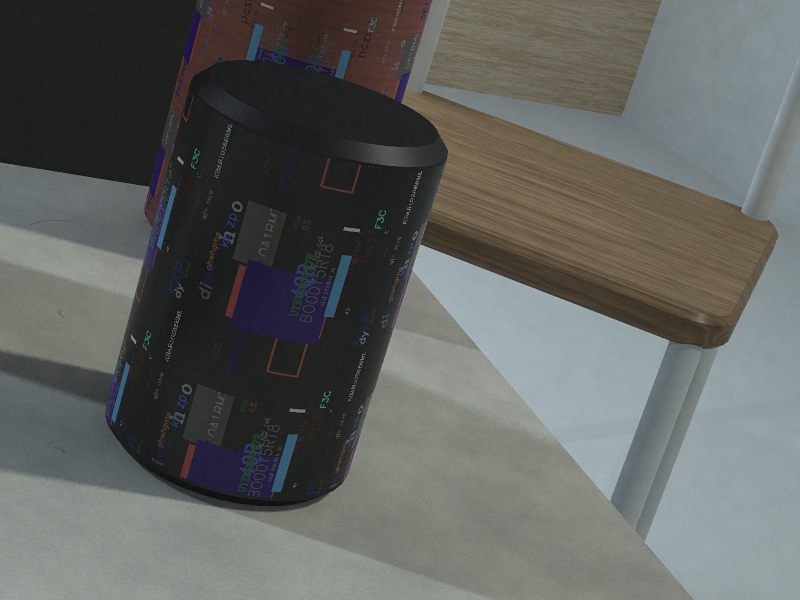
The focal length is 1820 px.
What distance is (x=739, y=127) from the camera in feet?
13.09

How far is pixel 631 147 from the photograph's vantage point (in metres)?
4.08

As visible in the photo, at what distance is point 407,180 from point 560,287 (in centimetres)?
101.4

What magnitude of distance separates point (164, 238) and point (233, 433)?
5.7cm

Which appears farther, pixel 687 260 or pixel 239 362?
pixel 687 260

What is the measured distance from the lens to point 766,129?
391.3 centimetres

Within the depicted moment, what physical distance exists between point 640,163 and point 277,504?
3507 mm

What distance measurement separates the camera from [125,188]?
2.414ft

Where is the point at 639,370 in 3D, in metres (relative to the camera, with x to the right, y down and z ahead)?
(0.357, 0.105, 2.713)

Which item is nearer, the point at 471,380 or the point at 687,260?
the point at 471,380

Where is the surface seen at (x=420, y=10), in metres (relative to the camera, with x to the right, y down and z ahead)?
(0.007, -0.105, 0.661)

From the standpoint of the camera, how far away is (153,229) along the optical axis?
51.1 cm

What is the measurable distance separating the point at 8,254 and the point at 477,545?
20.8 centimetres

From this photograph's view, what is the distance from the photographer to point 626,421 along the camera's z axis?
8.213ft

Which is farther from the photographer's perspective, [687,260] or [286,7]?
[687,260]

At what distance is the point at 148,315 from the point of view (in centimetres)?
50.5

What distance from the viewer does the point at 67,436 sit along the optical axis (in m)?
0.52
